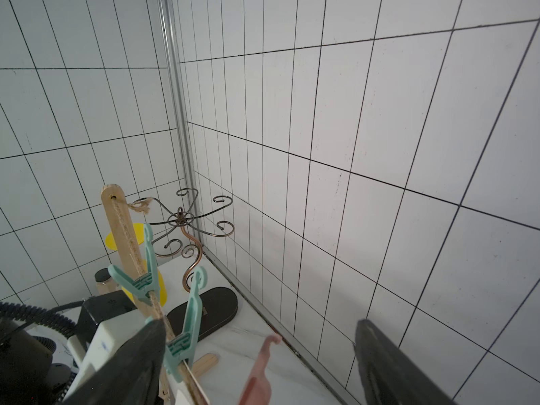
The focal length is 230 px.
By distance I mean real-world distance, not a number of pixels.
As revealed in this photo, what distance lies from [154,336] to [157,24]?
31.42 inches

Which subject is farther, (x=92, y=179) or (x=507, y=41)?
(x=92, y=179)

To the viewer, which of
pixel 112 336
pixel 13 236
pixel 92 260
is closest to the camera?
pixel 112 336

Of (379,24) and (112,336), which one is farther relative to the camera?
(379,24)

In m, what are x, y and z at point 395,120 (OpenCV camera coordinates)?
(0.156, -0.096, 0.292)

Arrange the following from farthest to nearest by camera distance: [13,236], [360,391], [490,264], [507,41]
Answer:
[13,236], [360,391], [490,264], [507,41]

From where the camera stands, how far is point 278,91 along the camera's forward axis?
16.43 inches

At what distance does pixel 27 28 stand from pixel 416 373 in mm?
792

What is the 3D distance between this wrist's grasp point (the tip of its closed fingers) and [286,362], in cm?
55.4

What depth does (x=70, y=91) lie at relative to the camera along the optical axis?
0.537 metres

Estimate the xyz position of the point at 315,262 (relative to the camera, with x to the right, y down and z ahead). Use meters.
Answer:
(0.094, 0.117, 0.479)

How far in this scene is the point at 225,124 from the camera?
578mm

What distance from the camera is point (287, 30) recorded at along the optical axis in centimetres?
36.7

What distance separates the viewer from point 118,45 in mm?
578

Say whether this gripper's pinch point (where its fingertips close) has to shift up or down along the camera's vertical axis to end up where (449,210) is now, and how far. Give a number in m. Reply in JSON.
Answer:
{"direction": "up", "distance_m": 0.042}

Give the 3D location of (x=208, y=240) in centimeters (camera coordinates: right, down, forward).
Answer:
(-25.6, 14.4, 91.3)

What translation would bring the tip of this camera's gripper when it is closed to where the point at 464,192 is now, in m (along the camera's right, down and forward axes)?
(0.220, -0.061, 0.168)

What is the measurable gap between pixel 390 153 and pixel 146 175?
27.87 inches

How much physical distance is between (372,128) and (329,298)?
1.069 feet

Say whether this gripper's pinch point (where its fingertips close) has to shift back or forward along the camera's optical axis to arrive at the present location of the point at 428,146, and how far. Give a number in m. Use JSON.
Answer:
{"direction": "forward", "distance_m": 0.180}

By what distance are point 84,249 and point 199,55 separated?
24.77 inches

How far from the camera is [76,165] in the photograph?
0.591 metres

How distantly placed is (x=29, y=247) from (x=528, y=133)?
96.0 centimetres

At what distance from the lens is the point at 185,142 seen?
2.520 ft

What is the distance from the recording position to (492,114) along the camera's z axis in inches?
9.02

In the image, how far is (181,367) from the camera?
14.0 centimetres
